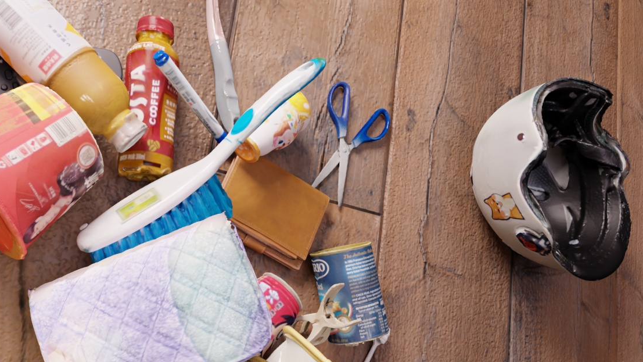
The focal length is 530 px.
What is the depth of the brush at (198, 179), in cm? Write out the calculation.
Edges: (79, 248), (325, 65)
True size across the line of sight ~ 31.5 cm
Apparent size = sqrt((325 - 79)**2 + (248 - 65)**2) = 307 px
Depth = focal length * true size / apparent size = 530 * 31.5 / 307 = 54.4 cm
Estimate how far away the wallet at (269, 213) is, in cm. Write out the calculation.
Edges: (222, 180), (318, 229)
True size across the line of sight ~ 12.7 cm
Apparent size = sqrt((318 - 222)**2 + (229 - 180)**2) = 108 px
Depth = focal length * true size / apparent size = 530 * 12.7 / 108 = 62.3 cm
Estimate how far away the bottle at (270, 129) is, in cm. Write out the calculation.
Edges: (306, 97), (244, 160)
True size across the line of sight ~ 10.3 cm
Apparent size = sqrt((306 - 244)**2 + (160 - 97)**2) = 88 px
Depth = focal length * true size / apparent size = 530 * 10.3 / 88 = 62.0 cm
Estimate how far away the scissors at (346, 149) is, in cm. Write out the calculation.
Edges: (390, 116), (337, 201)
True size across the line of sight ~ 13.3 cm
Apparent size = sqrt((390 - 337)**2 + (201 - 116)**2) = 100 px
Depth = focal length * true size / apparent size = 530 * 13.3 / 100 = 70.5 cm
